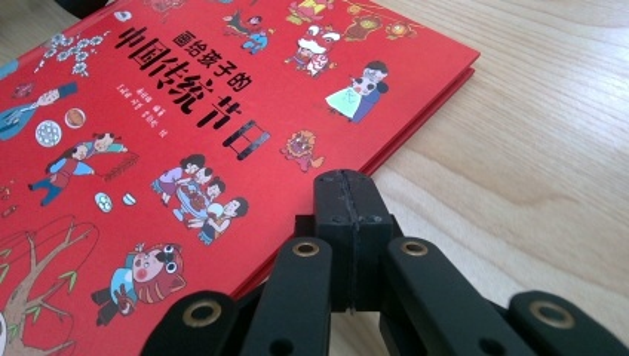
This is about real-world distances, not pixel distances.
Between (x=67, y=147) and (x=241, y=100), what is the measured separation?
0.074 metres

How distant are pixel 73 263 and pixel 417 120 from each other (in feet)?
0.433

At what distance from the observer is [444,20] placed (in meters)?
0.155

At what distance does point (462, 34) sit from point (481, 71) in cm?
2.4

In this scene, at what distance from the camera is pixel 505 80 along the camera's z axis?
0.133m

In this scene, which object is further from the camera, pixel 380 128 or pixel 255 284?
pixel 380 128

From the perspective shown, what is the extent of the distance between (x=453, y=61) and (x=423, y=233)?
72 millimetres

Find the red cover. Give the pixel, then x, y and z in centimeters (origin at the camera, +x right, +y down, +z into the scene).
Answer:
[147,134], at (-6.7, -1.7, 12.9)

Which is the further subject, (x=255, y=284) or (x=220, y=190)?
(x=220, y=190)

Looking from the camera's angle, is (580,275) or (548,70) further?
(548,70)

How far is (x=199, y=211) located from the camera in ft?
0.363

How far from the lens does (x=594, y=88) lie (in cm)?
12.6

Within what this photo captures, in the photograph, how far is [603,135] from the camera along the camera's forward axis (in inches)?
4.56

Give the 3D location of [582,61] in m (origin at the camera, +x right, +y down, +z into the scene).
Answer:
(0.111, -0.048, 0.133)

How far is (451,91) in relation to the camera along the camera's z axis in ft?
0.430

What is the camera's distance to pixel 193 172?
11.8 centimetres

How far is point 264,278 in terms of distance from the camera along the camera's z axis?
8.7cm

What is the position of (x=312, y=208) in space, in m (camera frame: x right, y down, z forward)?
(0.000, 0.009, 0.092)
